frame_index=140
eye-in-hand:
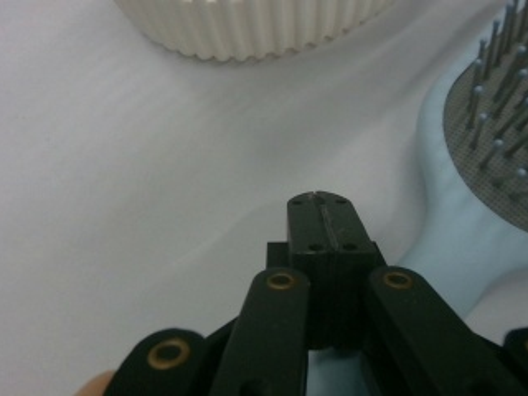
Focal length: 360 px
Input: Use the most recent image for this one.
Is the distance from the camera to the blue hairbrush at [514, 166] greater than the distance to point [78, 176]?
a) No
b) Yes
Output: a
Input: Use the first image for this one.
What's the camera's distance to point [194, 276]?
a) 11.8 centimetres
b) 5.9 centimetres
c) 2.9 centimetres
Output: a
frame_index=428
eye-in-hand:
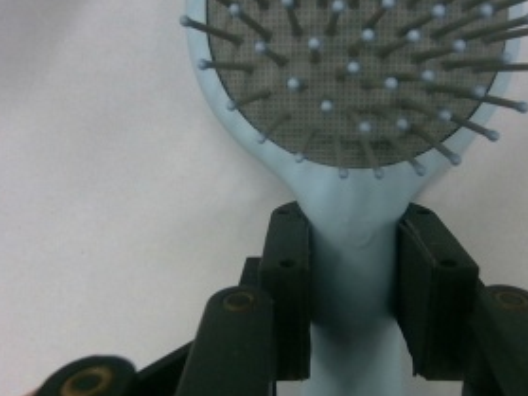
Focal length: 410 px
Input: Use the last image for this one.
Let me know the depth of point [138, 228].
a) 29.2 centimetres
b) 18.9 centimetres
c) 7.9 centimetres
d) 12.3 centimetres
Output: d
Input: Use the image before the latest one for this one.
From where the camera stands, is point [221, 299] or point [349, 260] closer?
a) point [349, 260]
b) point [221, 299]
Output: a
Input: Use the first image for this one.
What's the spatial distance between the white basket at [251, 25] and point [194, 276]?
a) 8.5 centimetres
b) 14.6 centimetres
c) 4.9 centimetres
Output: a
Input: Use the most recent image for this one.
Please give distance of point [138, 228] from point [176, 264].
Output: 1.5 centimetres.
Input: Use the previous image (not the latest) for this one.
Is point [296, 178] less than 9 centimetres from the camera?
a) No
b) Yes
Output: a
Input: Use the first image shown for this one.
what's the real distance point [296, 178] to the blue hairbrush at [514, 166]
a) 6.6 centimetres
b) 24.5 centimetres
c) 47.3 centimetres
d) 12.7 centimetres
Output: a
